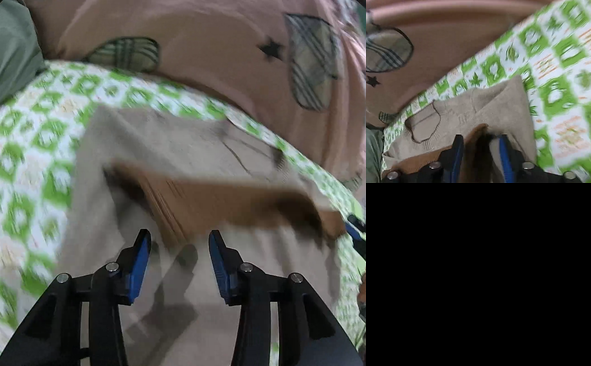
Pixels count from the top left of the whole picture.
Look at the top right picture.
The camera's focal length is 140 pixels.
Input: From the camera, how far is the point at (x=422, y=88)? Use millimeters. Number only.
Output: 353
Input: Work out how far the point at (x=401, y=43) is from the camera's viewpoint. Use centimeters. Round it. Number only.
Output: 24
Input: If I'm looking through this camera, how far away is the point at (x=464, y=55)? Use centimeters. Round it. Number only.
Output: 28
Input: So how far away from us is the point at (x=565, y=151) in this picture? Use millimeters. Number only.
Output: 113
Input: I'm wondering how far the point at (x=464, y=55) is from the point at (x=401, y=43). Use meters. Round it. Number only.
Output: 0.13
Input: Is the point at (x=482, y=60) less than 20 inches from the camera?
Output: Yes.
